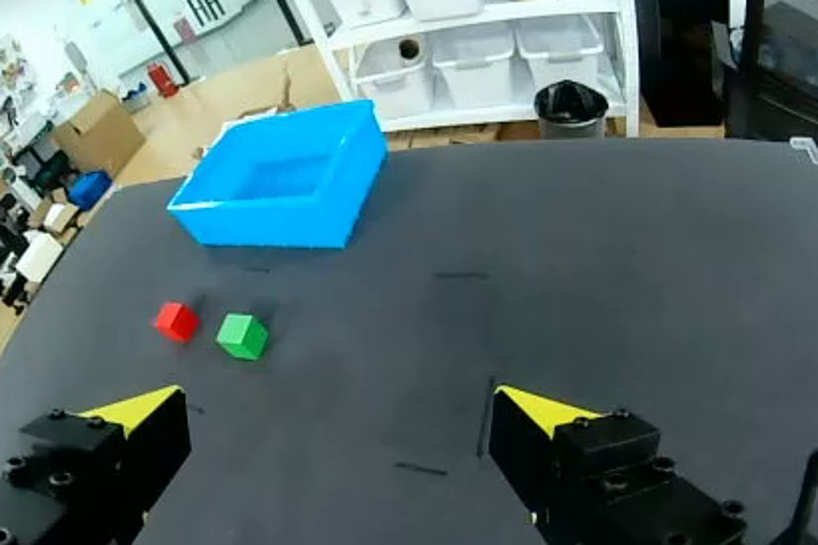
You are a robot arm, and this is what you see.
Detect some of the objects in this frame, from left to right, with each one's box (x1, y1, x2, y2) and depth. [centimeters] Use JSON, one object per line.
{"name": "cardboard box", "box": [44, 204, 80, 234], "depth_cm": 269.4}
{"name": "cardboard box", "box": [52, 90, 146, 178], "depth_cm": 292.4}
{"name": "blue plastic bin", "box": [68, 172, 112, 212], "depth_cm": 280.2}
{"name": "red cube", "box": [154, 301, 202, 343], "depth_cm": 40.1}
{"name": "blue plastic bin", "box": [168, 100, 387, 248], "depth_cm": 52.9}
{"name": "green cube", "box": [215, 313, 267, 361], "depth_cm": 34.9}
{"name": "white plastic storage box", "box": [353, 38, 435, 122], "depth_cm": 154.0}
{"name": "white plastic storage box", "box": [431, 24, 515, 108], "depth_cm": 135.6}
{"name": "white plastic storage box", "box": [517, 16, 609, 96], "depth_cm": 132.2}
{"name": "black trash can", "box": [535, 80, 609, 140], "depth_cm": 126.8}

